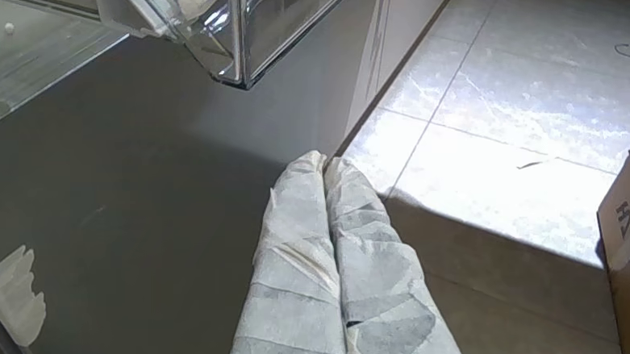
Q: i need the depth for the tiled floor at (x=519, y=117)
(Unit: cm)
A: It's roughly 176.0 centimeters from the lens.
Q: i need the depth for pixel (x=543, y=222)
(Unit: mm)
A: About 1408 millimeters from the camera.
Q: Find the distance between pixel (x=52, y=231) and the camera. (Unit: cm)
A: 39.2 centimeters from the camera.
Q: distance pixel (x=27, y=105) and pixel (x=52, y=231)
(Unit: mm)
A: Just about 110 millimeters.
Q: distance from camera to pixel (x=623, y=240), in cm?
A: Roughly 121.8 centimeters from the viewpoint.
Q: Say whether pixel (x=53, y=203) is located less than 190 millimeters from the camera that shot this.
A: No
